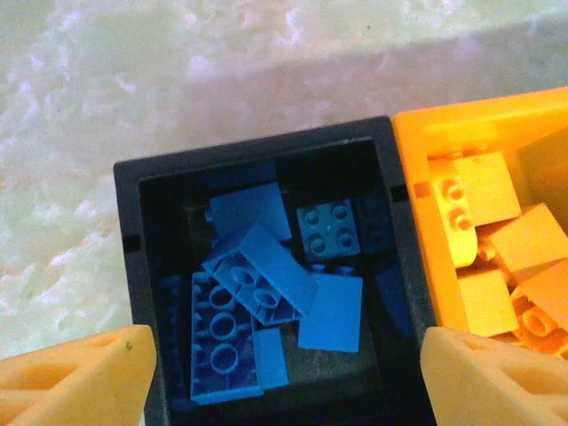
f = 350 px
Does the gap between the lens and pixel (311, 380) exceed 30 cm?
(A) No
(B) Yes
(A) No

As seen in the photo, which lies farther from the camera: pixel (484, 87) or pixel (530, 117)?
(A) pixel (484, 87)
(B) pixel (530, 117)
(A) pixel (484, 87)

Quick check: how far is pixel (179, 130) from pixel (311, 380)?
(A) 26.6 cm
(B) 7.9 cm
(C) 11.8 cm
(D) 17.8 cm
(D) 17.8 cm

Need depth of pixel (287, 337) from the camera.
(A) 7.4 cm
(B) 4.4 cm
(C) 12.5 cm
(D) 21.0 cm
(D) 21.0 cm

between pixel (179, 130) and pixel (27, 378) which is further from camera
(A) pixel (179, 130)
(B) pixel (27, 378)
(A) pixel (179, 130)

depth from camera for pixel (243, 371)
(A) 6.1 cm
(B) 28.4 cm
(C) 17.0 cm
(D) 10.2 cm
(C) 17.0 cm

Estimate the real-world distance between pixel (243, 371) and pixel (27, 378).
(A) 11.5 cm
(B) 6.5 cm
(A) 11.5 cm

